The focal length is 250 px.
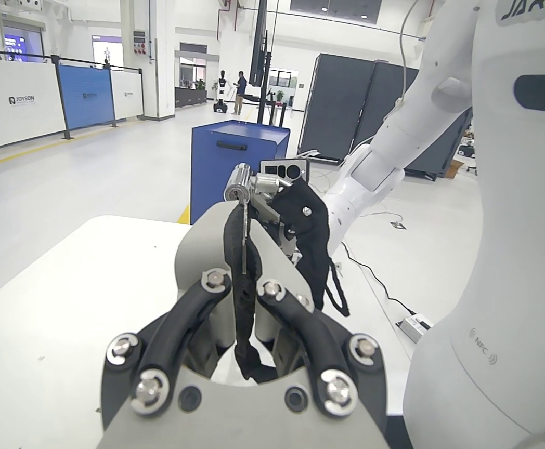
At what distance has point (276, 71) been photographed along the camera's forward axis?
5799 millimetres

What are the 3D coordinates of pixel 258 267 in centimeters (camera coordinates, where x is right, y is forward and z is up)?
(-0.6, 10.4, -1.8)

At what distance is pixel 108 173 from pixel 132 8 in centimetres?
381.5

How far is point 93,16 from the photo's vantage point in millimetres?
4610

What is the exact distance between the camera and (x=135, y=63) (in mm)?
4615

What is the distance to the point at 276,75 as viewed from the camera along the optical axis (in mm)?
5810

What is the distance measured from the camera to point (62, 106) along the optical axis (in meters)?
3.284

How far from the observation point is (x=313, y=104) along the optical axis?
12.008 ft

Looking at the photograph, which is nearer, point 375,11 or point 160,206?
point 160,206

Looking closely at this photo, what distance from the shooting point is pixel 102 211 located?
186.2 centimetres

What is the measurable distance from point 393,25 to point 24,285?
7728 mm

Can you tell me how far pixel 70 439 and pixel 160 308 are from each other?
0.229m

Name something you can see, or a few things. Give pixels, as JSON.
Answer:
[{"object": "keyhole", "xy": [239, 195]}]

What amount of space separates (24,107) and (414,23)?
309.33 inches

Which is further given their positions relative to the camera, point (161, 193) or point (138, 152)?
point (138, 152)

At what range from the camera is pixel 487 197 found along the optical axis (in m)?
0.244

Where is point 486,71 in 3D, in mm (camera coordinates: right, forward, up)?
(175, 204, 124)

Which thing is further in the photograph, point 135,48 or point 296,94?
point 296,94
